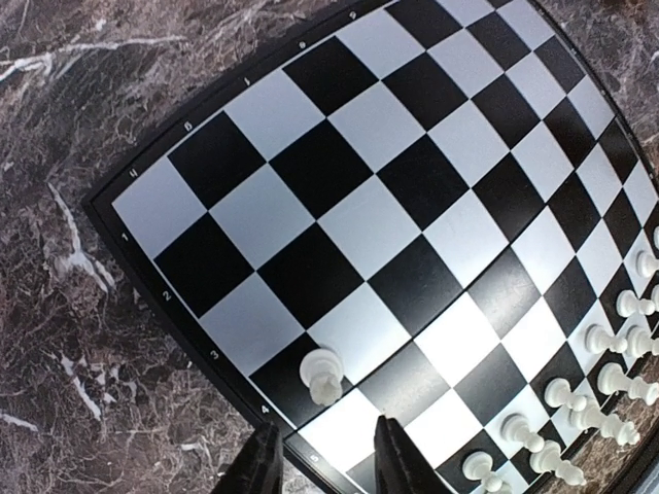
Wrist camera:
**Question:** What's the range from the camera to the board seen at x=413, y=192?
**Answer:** Approximately 5.7 inches.

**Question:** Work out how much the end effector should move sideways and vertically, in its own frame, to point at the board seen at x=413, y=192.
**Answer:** The gripper should go 1.4 inches right and 1.9 inches up.

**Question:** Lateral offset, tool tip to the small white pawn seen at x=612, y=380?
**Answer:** My estimate is 6.3 inches right.

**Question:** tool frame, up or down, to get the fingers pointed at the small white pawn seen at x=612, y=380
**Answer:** Go down.

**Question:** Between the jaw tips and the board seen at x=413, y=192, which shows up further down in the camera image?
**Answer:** The jaw tips are further down in the camera image.

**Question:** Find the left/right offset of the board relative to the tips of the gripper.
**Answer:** My estimate is 1.4 inches right.

